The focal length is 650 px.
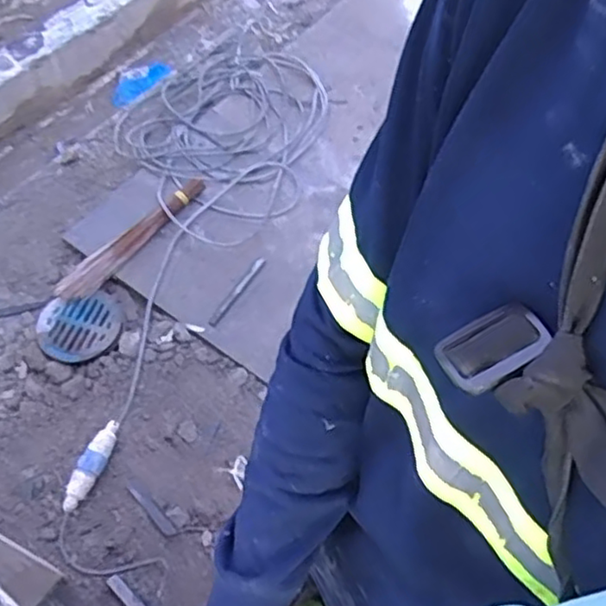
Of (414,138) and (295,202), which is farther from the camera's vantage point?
(295,202)

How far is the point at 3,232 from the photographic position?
5.410 feet

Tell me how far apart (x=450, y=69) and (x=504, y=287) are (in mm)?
96

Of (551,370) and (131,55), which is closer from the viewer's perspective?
(551,370)

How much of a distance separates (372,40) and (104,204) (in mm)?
986

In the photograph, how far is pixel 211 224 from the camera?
166.3 centimetres

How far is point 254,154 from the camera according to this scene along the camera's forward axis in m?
1.790

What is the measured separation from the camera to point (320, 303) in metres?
0.443

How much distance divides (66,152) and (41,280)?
47.5 centimetres

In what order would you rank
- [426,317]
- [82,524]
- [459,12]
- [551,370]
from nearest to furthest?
[551,370] < [459,12] < [426,317] < [82,524]

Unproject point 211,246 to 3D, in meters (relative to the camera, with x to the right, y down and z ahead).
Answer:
(-0.230, -0.142, 1.623)

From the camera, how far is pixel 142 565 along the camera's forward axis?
128.3 centimetres

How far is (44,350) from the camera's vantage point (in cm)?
150.2

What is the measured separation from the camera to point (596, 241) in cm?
20.4

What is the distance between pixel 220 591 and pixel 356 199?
265mm

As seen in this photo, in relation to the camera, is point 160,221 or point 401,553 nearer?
point 401,553

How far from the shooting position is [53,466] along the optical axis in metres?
1.384

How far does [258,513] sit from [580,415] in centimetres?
26.5

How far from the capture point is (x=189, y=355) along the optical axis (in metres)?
1.515

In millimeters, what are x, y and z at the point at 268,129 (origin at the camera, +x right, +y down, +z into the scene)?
(-99, -492, 1833)

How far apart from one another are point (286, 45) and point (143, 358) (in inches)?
44.61

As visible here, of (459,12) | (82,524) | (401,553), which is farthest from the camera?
(82,524)

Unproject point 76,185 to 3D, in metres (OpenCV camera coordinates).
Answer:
(-0.612, -0.318, 1.748)
